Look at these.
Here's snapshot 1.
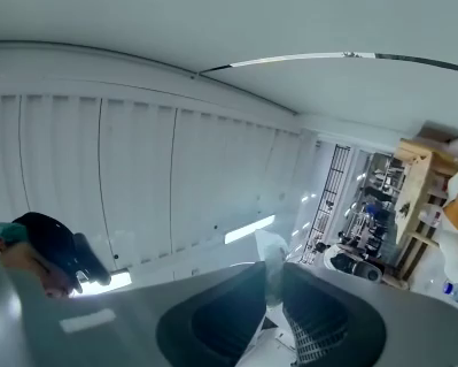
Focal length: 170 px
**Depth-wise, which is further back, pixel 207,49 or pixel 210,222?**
pixel 210,222

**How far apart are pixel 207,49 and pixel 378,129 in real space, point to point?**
~7.0ft

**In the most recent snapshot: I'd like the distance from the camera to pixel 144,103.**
~5.2ft

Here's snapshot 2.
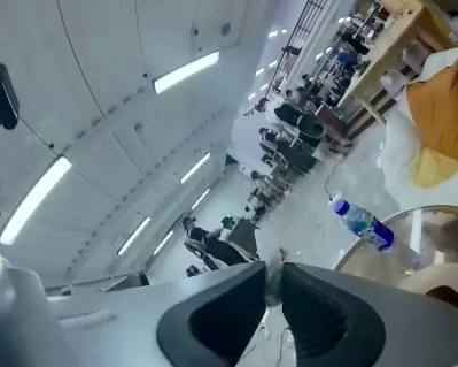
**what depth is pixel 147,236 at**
~15.9ft

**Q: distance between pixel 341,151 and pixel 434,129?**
~7.8ft

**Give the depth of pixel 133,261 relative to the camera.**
~16.1ft

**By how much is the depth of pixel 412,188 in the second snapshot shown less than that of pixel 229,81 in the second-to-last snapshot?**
3.2ft

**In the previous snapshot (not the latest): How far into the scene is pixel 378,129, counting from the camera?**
~5.2ft

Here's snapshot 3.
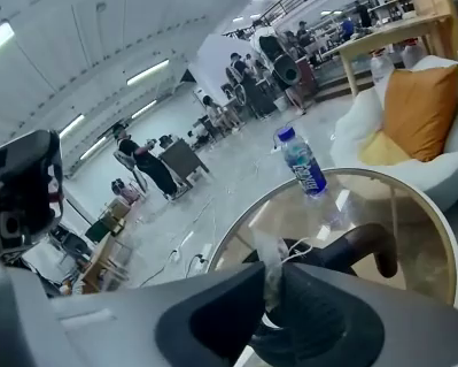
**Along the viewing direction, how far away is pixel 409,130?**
~1.4ft

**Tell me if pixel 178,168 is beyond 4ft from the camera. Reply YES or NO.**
YES

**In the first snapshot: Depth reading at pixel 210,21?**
~1.8ft

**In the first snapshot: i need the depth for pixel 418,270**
~4.6ft

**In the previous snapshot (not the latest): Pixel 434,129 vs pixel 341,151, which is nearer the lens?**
pixel 434,129

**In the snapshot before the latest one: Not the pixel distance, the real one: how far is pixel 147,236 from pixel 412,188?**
~18.2ft

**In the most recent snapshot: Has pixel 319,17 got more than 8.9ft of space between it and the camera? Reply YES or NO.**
YES

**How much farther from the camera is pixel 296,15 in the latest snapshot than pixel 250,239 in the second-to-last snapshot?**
2.7ft

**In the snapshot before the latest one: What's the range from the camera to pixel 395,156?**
~2.4ft

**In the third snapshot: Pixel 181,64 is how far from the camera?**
~13.9ft

